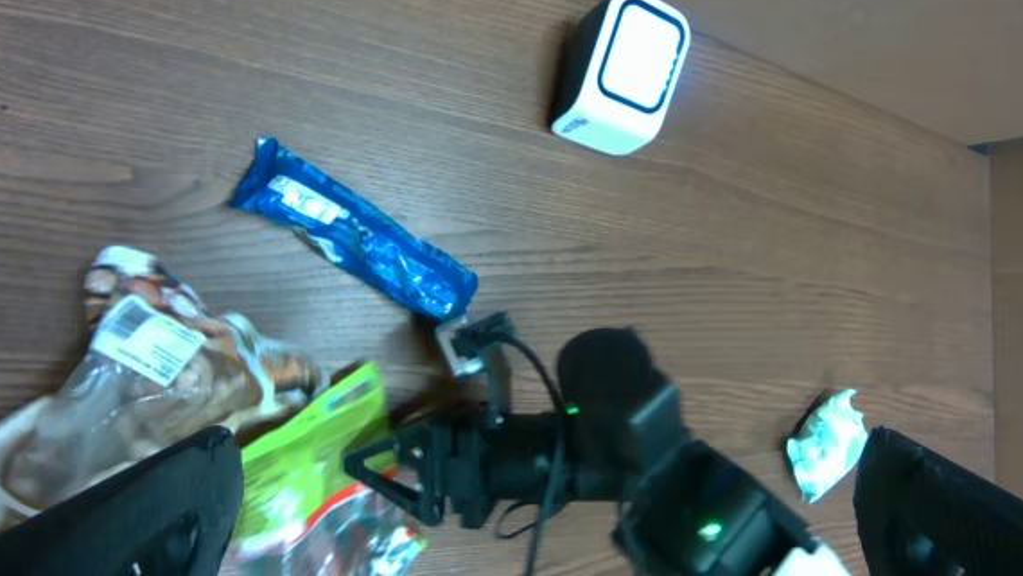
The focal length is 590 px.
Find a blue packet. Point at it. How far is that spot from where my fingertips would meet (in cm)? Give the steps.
Where the fingertips would meet: pixel (533, 460), depth ≈ 9.5 cm
Blue packet: pixel (288, 191), depth ≈ 39.8 cm
Forward = object depth − fingertip depth = 39.8 − 9.5 = 30.3 cm
Right of the fingertips ≈ -17.1 cm
Down from the fingertips ≈ -7.7 cm
Straight-line distance = √(forward² + right² + down²) = √(30.3² + (-17.1)² + (-7.7)²) = 35.6 cm
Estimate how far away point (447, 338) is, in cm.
40.7
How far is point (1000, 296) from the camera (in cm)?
92.7
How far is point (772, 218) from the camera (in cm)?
68.7
